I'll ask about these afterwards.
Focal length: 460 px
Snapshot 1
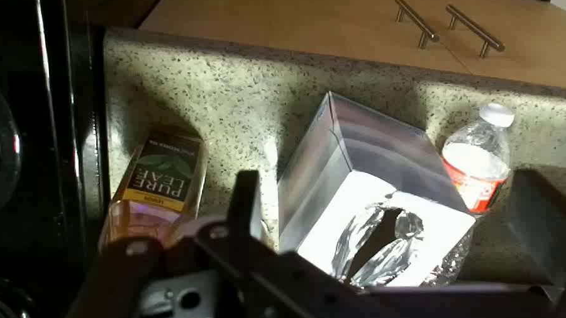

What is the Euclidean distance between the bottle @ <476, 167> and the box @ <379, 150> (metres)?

0.117

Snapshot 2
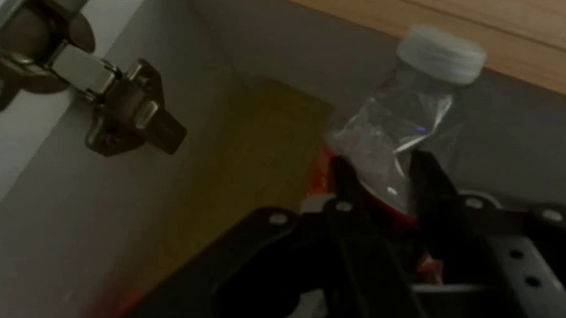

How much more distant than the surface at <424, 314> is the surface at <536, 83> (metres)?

0.086

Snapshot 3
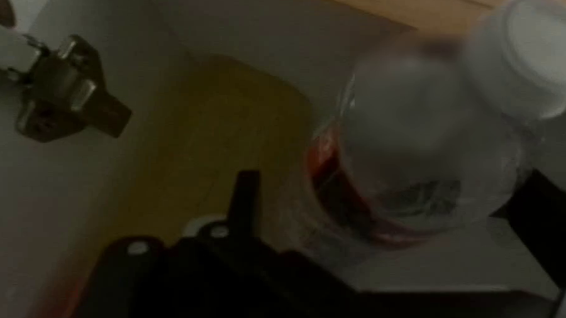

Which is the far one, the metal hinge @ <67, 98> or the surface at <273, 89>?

surface at <273, 89>

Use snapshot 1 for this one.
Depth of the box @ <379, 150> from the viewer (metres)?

0.356

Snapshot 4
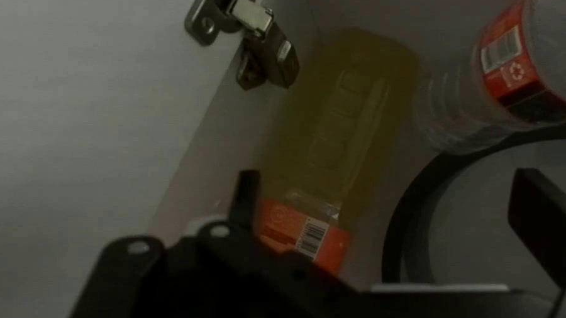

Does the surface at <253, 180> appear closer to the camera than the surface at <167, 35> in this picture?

yes

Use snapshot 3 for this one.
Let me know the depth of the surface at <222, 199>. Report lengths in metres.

0.263

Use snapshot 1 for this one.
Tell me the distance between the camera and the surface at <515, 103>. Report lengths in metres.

0.444

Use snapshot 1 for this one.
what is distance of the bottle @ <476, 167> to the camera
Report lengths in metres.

0.413

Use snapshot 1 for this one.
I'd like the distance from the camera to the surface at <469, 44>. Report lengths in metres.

0.674

